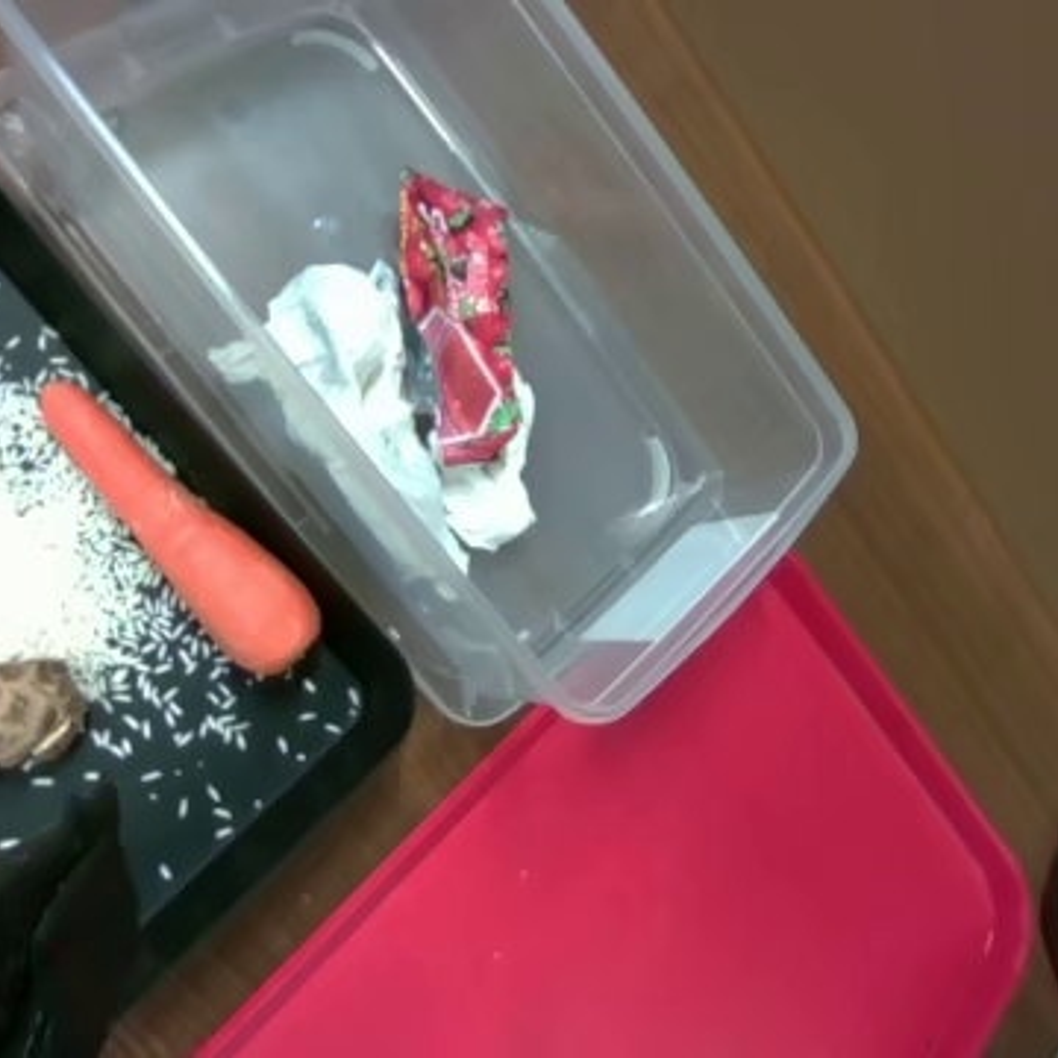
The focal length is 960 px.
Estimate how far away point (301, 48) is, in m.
0.435
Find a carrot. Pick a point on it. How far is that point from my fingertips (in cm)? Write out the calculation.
Where the fingertips would meet: pixel (580, 869), depth ≈ 9.5 cm
Carrot: pixel (251, 603), depth ≈ 34.3 cm
Forward = object depth − fingertip depth = 34.3 − 9.5 = 24.8 cm
Right of the fingertips ≈ -12.1 cm
Down from the fingertips ≈ -0.8 cm
Straight-line distance = √(forward² + right² + down²) = √(24.8² + (-12.1)² + (-0.8)²) = 27.6 cm
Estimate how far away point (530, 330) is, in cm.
45.9
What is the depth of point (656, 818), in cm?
44.1
